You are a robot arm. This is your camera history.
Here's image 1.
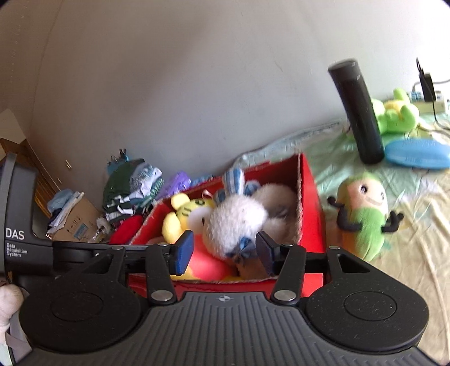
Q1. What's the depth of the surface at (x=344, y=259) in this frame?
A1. 7.6 centimetres

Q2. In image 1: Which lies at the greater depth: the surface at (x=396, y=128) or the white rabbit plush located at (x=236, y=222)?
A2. the surface at (x=396, y=128)

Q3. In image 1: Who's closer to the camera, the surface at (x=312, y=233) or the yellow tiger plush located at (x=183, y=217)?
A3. the surface at (x=312, y=233)

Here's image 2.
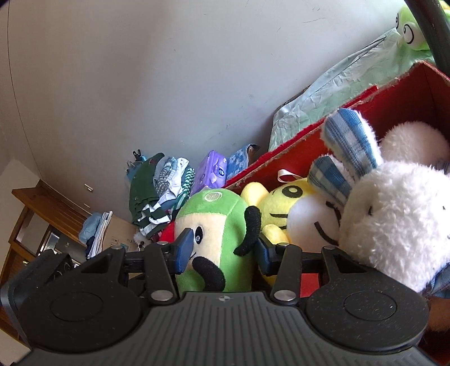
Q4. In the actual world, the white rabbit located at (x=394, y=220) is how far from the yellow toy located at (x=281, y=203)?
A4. 9.2 centimetres

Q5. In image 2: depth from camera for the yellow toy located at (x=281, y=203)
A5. 14.7 centimetres

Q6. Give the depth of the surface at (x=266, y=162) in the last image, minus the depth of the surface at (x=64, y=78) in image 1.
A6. -63.0 centimetres

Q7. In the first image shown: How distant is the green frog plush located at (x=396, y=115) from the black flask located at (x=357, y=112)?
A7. 12.8 centimetres

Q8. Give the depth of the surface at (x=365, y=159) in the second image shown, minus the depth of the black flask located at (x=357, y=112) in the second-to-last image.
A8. -20.4 centimetres

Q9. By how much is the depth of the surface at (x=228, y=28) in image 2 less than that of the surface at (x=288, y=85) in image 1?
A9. 14.3 centimetres

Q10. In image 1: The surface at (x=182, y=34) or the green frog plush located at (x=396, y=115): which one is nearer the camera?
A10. the green frog plush located at (x=396, y=115)

